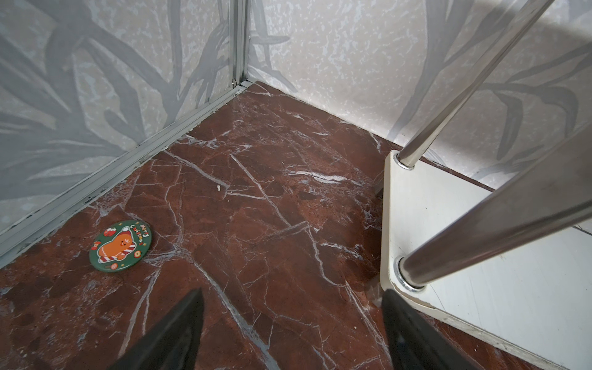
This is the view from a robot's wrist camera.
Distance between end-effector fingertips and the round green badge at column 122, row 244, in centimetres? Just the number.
19.6
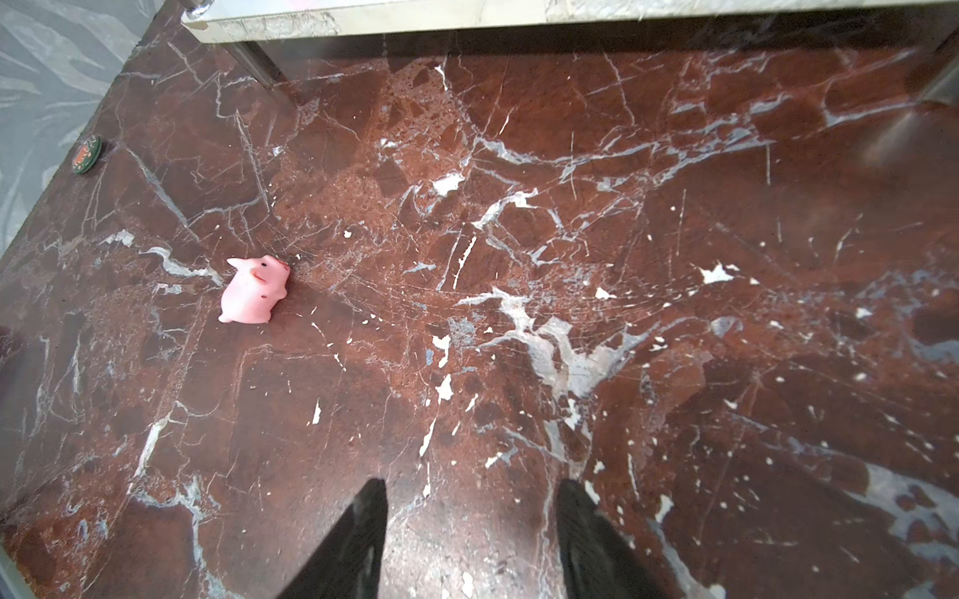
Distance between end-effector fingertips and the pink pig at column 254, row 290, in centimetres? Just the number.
19.3
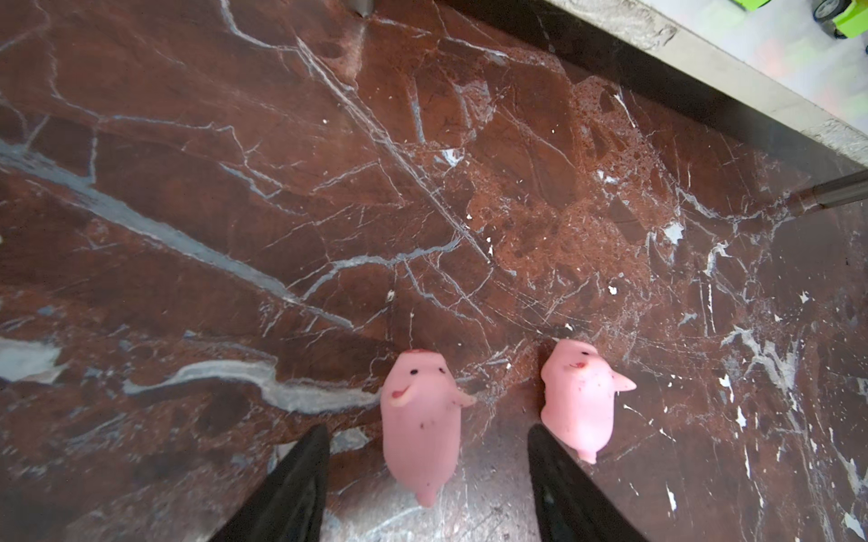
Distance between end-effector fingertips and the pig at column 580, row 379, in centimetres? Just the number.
8.0
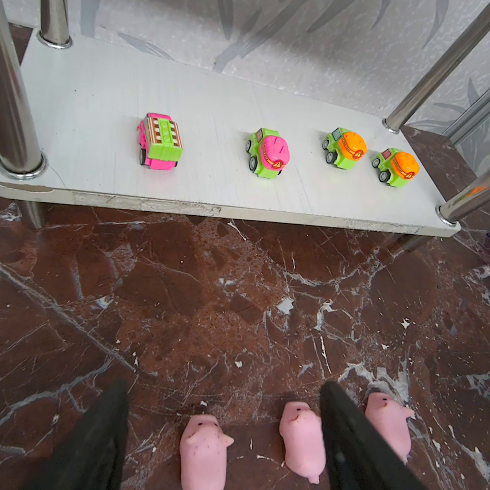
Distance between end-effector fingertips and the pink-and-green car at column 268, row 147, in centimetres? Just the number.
22.7
